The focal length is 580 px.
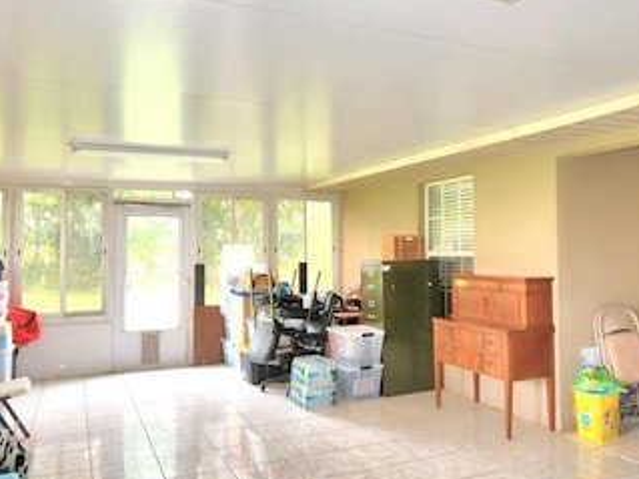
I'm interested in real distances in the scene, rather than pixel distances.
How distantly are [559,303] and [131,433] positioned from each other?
3617 millimetres

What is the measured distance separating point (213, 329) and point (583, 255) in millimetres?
4740

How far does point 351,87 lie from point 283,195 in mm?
5030

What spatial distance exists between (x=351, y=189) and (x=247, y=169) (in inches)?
85.6

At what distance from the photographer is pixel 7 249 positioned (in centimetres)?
704

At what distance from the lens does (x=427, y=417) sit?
5.07 meters

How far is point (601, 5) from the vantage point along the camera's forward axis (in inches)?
80.4

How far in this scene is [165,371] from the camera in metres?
7.26

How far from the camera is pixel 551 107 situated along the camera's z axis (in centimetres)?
360

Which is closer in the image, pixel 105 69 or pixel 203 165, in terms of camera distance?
pixel 105 69

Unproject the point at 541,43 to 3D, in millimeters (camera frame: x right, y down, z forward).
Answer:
(954, -839, 2429)

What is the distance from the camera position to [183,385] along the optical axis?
6486mm

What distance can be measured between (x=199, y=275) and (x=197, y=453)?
3634mm

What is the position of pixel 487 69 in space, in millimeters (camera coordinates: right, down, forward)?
(831, -836, 2807)

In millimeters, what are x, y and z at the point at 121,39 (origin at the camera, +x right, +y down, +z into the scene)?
(-822, -837, 2465)

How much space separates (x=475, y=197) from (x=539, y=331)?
153cm

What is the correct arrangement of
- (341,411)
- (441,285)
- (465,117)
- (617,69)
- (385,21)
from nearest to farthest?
(385,21), (617,69), (465,117), (341,411), (441,285)

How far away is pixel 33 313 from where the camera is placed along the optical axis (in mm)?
6419

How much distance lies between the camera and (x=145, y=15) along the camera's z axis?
87.0 inches

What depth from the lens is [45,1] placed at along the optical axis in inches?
81.9

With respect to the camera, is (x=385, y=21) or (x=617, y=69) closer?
(x=385, y=21)

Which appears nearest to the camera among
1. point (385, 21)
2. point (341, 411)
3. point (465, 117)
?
point (385, 21)

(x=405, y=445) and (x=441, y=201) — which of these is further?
(x=441, y=201)
